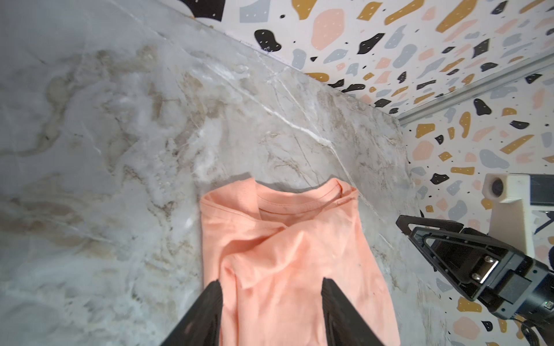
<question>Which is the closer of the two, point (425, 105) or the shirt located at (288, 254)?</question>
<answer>The shirt located at (288, 254).</answer>
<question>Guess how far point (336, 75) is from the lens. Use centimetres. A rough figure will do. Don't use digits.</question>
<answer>Thirty-nine centimetres.</answer>
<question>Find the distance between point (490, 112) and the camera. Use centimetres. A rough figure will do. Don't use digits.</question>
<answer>Fifty-one centimetres.</answer>
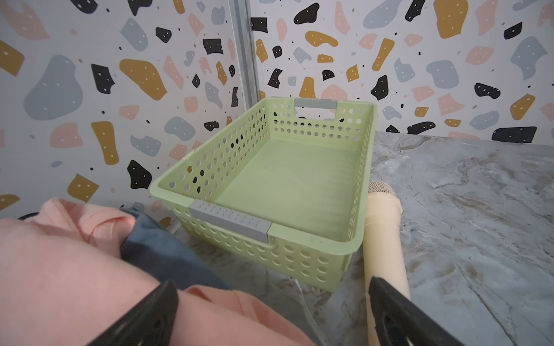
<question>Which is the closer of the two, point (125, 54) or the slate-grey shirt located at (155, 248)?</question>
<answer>The slate-grey shirt located at (155, 248).</answer>
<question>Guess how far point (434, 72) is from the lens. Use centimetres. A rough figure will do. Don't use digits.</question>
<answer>Thirty-six centimetres.</answer>
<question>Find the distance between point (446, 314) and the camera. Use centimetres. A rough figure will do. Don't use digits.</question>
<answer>Seventeen centimetres.</answer>
